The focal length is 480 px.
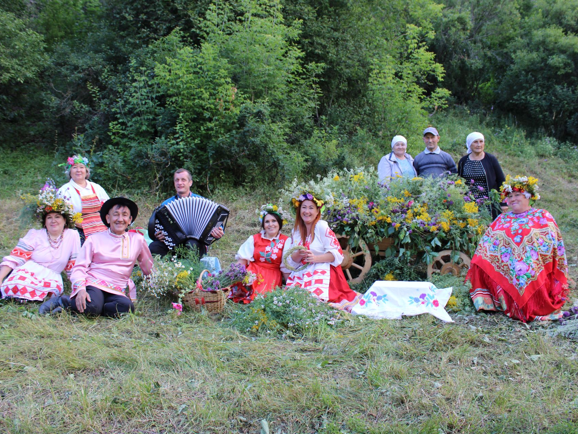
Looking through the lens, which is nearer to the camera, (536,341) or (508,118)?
(536,341)

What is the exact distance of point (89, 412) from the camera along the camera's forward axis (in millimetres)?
3141

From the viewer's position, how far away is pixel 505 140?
1523 cm

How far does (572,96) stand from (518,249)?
1276 centimetres

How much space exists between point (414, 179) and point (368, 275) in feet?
4.43

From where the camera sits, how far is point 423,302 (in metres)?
4.94

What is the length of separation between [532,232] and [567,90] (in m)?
12.8

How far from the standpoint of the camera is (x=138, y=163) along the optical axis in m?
9.31

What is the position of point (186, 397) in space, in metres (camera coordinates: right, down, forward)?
(-0.73, 1.28, 3.39)

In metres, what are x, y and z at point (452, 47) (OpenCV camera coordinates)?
(6.01, -6.22, 17.71)

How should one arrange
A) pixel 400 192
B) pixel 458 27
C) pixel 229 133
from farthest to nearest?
pixel 458 27
pixel 229 133
pixel 400 192

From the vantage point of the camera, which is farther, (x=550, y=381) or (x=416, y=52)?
(x=416, y=52)

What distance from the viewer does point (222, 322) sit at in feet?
15.6

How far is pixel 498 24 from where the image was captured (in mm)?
18122

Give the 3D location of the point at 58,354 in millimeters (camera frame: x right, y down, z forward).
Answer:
(-1857, 1110, 3831)

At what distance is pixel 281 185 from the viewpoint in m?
9.93

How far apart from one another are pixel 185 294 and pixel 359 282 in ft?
7.04

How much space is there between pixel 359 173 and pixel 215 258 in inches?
87.1

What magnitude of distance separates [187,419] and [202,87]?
727cm

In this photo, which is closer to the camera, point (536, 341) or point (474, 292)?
point (536, 341)

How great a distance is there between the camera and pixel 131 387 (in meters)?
3.42

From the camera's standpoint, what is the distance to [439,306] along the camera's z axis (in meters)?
4.91

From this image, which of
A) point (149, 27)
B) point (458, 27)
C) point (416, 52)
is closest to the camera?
point (149, 27)
